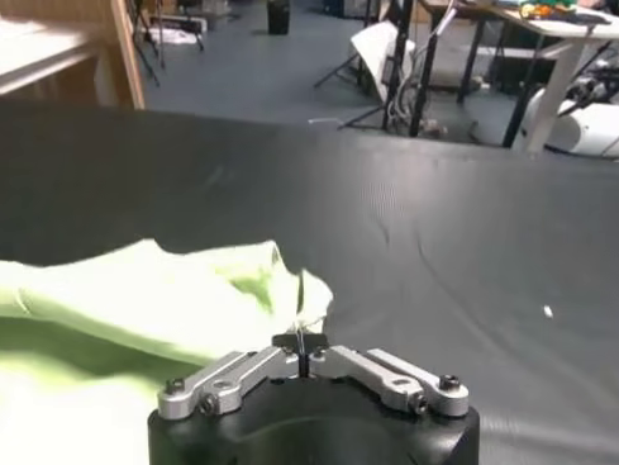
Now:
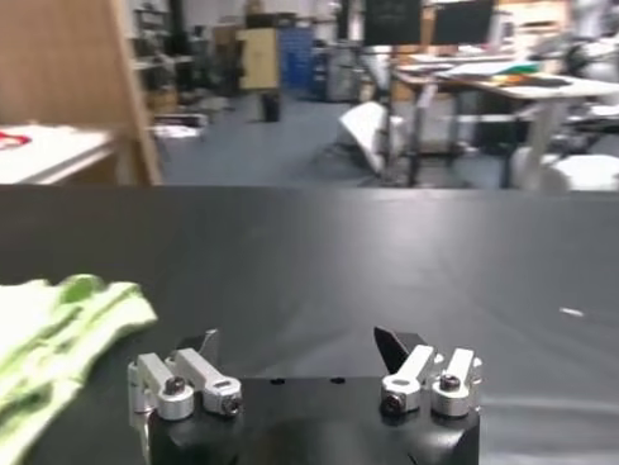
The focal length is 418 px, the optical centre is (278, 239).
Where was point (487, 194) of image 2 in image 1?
[485, 153]
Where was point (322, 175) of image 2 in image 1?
[324, 100]
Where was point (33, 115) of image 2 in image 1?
[1, 5]
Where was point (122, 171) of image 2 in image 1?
[100, 80]
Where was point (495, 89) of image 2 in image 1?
[521, 21]
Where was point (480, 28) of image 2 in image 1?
out of view
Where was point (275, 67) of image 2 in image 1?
out of view
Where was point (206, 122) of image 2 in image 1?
[207, 28]
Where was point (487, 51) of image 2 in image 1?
out of view
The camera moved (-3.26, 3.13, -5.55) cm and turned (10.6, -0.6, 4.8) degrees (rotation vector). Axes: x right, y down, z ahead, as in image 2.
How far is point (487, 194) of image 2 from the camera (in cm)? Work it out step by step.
In image 1: (485, 153)
Lens distortion: small
Corrected for the turn = (485, 153) rotated by (-10.6, 0.6, -4.8) degrees = (481, 214)
Disparity in y = 214 - 194 = 20 px
Pixels from centre = 214 - 239 = -25 px
Depth = (focal length * move down - pixels from centre * move ahead) / disparity = (418 * 3.13 - (-25) * (-5.55)) / 20 = (1308.34 - 138.75) / 20 = 1169.59 / 20 = 58.5 cm
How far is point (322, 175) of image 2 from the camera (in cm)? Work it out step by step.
In image 1: (324, 100)
Lens distortion: small
Corrected for the turn = (324, 100) rotated by (-10.6, 0.6, -4.8) degrees = (318, 178)
Disparity in x = 318 - 322 = -4 px, too small to triangulate
Estimated depth: about 317.2 cm
